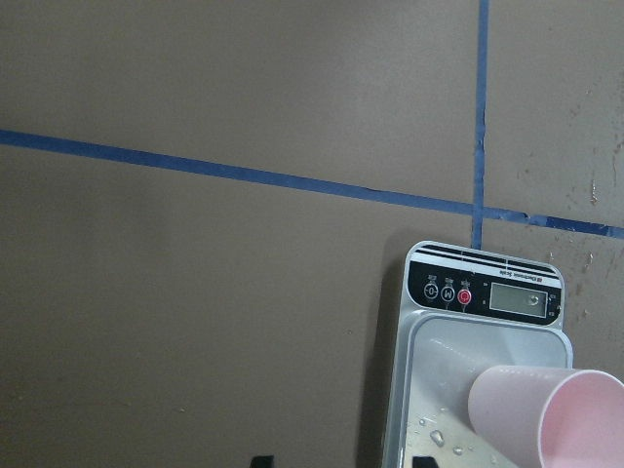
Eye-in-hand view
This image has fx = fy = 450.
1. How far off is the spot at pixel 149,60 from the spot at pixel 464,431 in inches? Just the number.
14.1
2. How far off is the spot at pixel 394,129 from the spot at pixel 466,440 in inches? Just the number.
9.8
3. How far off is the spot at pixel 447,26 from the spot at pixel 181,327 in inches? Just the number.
13.3
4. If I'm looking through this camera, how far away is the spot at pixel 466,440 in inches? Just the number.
13.1
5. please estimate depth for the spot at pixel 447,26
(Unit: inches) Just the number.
15.8
